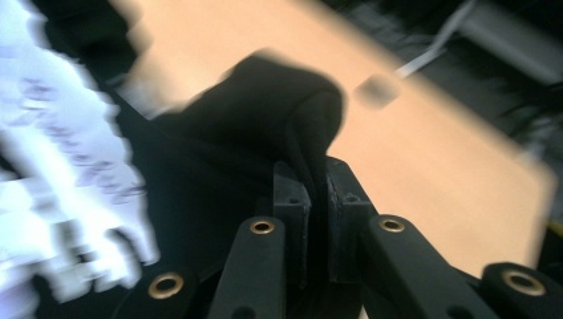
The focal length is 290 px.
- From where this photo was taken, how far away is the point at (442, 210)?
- approximately 30.8 cm
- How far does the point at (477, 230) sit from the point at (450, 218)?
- approximately 3.1 cm
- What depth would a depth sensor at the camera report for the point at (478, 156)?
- approximately 37.4 cm
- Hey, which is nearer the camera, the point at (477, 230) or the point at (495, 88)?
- the point at (477, 230)
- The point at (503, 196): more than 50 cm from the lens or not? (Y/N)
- N
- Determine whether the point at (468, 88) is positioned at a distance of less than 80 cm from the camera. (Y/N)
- N
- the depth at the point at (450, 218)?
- approximately 30.4 cm
